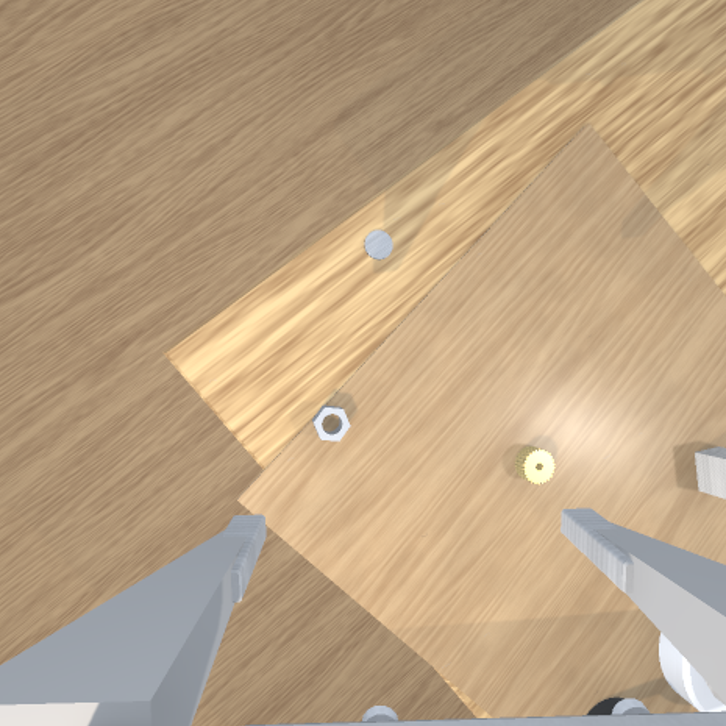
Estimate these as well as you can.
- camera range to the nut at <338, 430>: 24 cm.
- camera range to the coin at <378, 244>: 25 cm.
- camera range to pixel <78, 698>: 6 cm.
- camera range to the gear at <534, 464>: 26 cm.
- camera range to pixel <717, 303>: 31 cm.
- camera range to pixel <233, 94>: 92 cm.
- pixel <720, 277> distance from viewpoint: 31 cm.
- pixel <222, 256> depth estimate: 92 cm.
